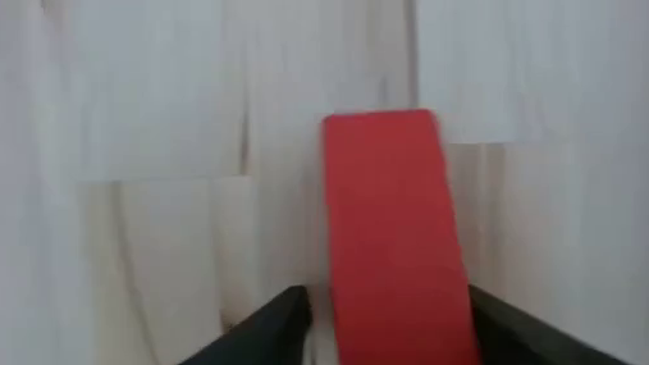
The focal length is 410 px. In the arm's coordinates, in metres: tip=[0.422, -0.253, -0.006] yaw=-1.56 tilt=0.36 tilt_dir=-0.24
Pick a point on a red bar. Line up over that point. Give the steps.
Red bar: pixel (394, 243)
Going straight down, the gripper lands at: (379, 304)
Gap right in the picture ≈ -0.003 m
Gap up in the picture ≈ 0.017 m
Picture right, in the arm's axes = (cos(yaw), sin(yaw)) = (cos(-1.56), sin(-1.56)) = (0.011, -1.000)
Picture up, in the arm's axes = (-sin(yaw), cos(yaw)) = (1.000, 0.011)
Move = gap right × picture right + gap up × picture up = -0.003 × (0.011, -1.000) + 0.017 × (1.000, 0.011) = (0.017, 0.003) m
Target = tip + move = (0.422, -0.253) + (0.017, 0.003) = (0.439, -0.250) m
Length of the move = √(0.017² + 0.003²) = 0.017 m
Lined up already (within 0.02 m)? 0.017 < 0.02, so yes
